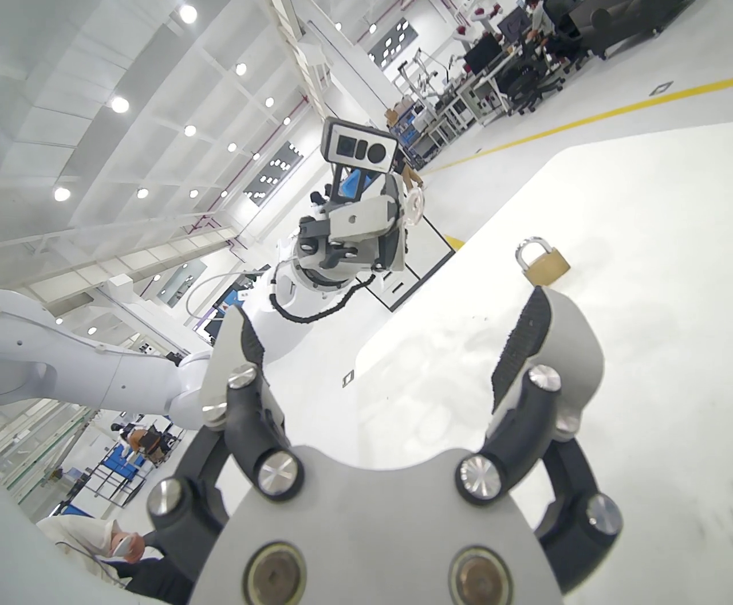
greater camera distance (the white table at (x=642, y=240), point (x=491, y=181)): point (x=491, y=181)
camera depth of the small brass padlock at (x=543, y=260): 1.0 ft
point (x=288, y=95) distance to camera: 18.4 ft
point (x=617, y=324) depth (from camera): 0.7 ft
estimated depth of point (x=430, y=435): 1.0 ft
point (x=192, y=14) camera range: 9.1 ft
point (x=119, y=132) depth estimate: 10.2 ft
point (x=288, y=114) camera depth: 18.6 ft
